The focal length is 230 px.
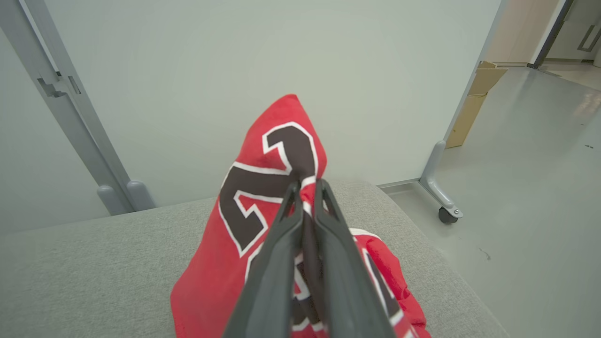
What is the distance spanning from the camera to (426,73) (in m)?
0.66

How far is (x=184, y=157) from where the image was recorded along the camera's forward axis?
22.95 inches

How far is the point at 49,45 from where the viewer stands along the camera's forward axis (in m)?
0.38

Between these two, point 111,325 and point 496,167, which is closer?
point 111,325

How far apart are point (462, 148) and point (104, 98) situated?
1.50m

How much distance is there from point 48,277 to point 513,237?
3.586 feet

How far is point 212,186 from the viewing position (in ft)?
2.15

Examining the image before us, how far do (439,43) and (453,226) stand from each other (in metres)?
0.58

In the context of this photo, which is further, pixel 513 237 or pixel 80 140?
pixel 513 237

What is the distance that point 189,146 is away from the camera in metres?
0.57

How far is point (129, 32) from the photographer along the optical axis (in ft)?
1.35

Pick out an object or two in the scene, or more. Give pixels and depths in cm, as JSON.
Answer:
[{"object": "pale partition panel", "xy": [235, 56], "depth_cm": 48.9}, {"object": "castor", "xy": [445, 215], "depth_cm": 78.7}, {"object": "glossy floor", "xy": [526, 188], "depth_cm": 91.2}, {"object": "grey metal post", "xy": [61, 99], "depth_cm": 43.5}]

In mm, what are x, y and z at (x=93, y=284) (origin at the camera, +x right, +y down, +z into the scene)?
(-225, 129, 239)

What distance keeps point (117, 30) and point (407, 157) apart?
0.86 metres

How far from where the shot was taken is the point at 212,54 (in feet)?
1.55

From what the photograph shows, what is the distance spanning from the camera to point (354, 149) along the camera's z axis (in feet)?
2.41

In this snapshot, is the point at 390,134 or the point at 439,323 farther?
the point at 390,134

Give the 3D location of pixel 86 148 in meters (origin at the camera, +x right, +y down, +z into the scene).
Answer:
(-0.483, -0.039, 0.502)
